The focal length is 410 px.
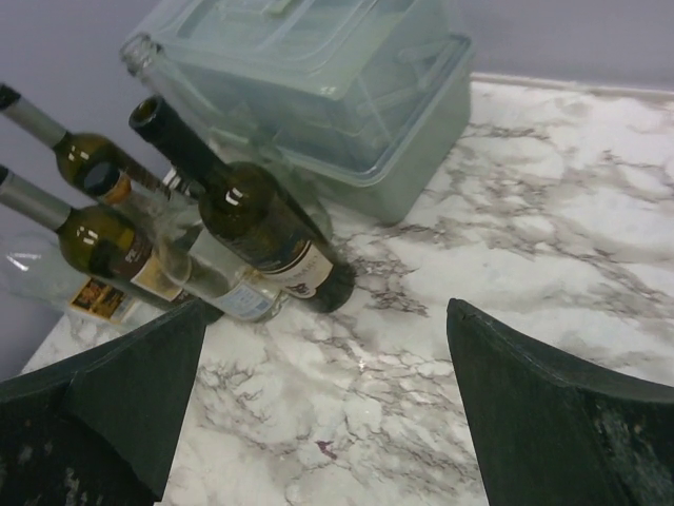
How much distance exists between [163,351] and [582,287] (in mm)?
393

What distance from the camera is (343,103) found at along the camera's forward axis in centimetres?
35.4

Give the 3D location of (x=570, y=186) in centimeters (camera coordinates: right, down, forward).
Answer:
(24.8, -7.5, 44.1)

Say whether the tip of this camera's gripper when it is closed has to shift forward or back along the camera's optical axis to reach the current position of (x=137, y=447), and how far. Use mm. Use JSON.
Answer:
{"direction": "back", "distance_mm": 49}

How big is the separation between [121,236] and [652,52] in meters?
0.578

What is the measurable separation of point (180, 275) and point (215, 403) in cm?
17.6

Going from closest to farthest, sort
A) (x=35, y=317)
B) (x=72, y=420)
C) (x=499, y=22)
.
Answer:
(x=72, y=420) → (x=499, y=22) → (x=35, y=317)

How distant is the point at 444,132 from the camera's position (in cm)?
48.1

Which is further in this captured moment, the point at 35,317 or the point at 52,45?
the point at 35,317

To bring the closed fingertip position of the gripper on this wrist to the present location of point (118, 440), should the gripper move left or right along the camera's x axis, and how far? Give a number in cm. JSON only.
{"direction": "left", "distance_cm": 4.4}

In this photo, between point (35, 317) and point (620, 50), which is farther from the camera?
point (35, 317)

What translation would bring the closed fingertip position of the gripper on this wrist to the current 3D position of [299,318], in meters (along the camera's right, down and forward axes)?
(-0.043, 0.056, 0.347)

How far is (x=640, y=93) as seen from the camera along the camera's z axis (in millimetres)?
458

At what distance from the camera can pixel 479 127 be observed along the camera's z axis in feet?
1.717

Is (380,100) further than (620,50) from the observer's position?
No

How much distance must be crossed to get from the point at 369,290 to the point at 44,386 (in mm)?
412

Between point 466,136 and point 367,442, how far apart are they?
38.0 cm

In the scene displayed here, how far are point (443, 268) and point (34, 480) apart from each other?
42.0 cm

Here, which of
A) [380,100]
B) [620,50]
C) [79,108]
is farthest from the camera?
[79,108]

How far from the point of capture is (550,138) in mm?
476

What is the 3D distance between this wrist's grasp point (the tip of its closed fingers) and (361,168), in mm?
282

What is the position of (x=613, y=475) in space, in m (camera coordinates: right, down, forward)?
(0.041, 0.033, 0.061)

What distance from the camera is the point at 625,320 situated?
364 mm

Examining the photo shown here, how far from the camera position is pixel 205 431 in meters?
0.476

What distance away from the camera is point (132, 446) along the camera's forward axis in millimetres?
98

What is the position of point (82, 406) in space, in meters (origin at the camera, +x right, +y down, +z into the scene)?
(-0.050, 0.029, 0.080)

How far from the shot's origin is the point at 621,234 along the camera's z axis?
1.305 feet
